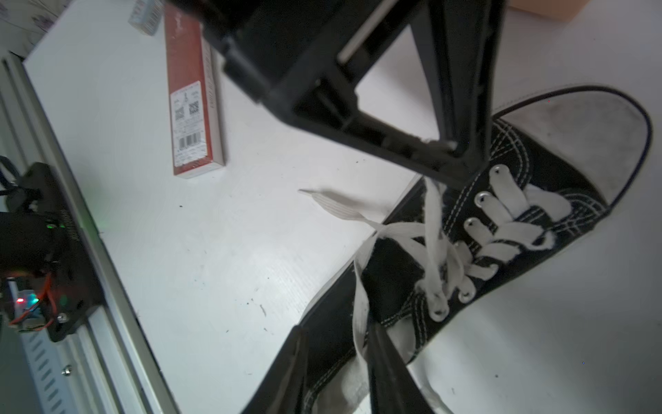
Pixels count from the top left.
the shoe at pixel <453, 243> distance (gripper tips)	9.2 centimeters.
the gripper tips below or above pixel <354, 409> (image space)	Above.
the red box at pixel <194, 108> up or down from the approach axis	Up.
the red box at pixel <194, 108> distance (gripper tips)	23.5 centimeters.
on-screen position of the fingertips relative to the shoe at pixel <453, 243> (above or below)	Below.
